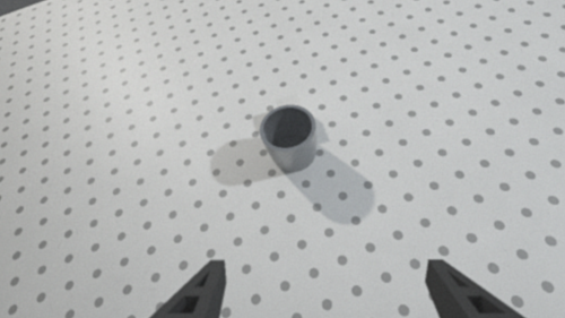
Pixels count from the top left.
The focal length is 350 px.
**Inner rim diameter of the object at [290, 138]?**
45 mm

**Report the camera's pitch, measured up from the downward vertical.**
32 deg

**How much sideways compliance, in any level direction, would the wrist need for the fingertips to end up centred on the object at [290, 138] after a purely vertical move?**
164 mm

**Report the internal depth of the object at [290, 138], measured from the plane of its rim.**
41 mm

